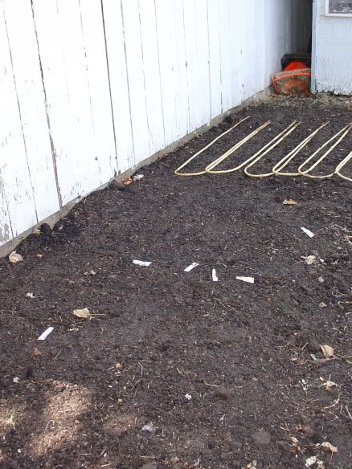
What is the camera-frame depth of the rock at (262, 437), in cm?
218.2
